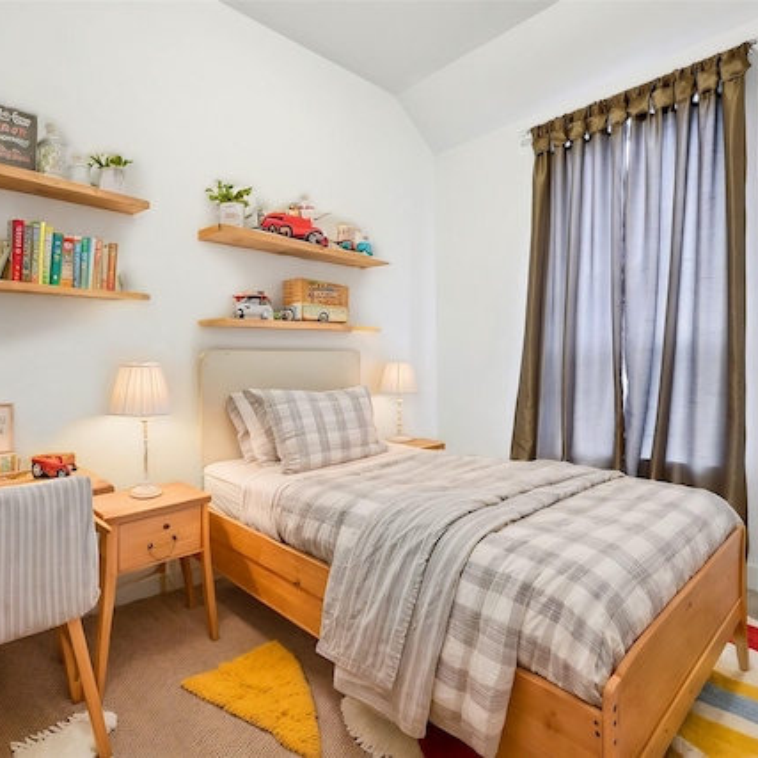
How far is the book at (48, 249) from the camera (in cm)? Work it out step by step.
Endpoints: (45, 222), (45, 284)
True span: about 25.0 cm
Apparent span = 284 - 222 = 62 px
Focal length: about 520 px
Distance from the camera = focal length * true span / apparent span = 520 * 25.0 / 62 = 209.7 cm
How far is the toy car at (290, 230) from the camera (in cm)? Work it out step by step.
Endpoints: (260, 222), (328, 240)
True span: about 40.3 cm
Apparent span = sqrt((328 - 260)^2 + (240 - 222)^2) = 70 px
Distance from the camera = focal length * true span / apparent span = 520 * 40.3 / 70 = 299.4 cm
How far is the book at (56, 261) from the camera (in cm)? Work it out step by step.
Endpoints: (58, 232), (54, 285)
True span: about 21.7 cm
Apparent span = sqrt((58 - 54)^2 + (285 - 232)^2) = 53 px
Distance from the camera = focal length * true span / apparent span = 520 * 21.7 / 53 = 212.9 cm
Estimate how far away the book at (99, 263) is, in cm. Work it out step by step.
Endpoints: (100, 239), (97, 289)
True span: about 21.7 cm
Apparent span = sqrt((100 - 97)^2 + (289 - 239)^2) = 50 px
Distance from the camera = focal length * true span / apparent span = 520 * 21.7 / 50 = 225.7 cm
